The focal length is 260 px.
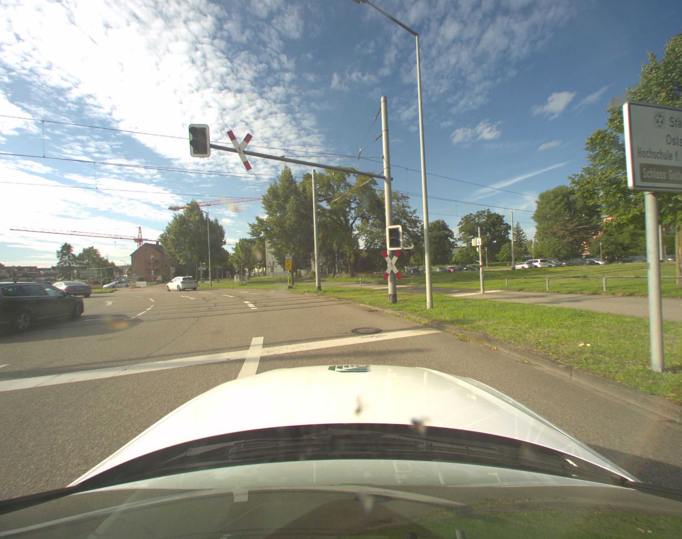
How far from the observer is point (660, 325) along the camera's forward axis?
5243mm

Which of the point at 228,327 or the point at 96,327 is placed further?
the point at 96,327

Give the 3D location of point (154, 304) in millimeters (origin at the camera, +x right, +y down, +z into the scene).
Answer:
(-10763, 2007, 14377)

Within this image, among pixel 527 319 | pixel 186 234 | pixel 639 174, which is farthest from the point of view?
pixel 186 234

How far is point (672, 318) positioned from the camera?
6.03m

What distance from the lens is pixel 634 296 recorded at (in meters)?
9.09

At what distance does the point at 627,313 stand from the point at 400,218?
3318 centimetres

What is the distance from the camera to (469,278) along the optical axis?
27475 millimetres

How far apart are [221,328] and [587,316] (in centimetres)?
954

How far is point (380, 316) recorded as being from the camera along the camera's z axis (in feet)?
27.1

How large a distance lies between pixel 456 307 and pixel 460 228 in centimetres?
7303

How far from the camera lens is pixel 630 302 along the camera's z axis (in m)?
8.11

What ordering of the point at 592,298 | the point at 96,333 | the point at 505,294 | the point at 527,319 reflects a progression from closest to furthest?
the point at 527,319, the point at 96,333, the point at 592,298, the point at 505,294

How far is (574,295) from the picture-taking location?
410 inches

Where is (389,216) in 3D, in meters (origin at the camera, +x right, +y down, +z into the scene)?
(6.52, -7.53, 38.21)

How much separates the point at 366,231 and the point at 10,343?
123ft

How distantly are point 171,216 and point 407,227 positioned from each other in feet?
110

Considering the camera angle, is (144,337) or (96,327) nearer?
(144,337)

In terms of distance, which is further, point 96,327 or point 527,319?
point 96,327

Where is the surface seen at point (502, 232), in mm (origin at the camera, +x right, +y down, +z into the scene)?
(44386, -9774, 72056)

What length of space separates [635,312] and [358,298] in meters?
9.56

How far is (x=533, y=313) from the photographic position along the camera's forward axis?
6.95 m

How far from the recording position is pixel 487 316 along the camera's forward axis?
7042mm
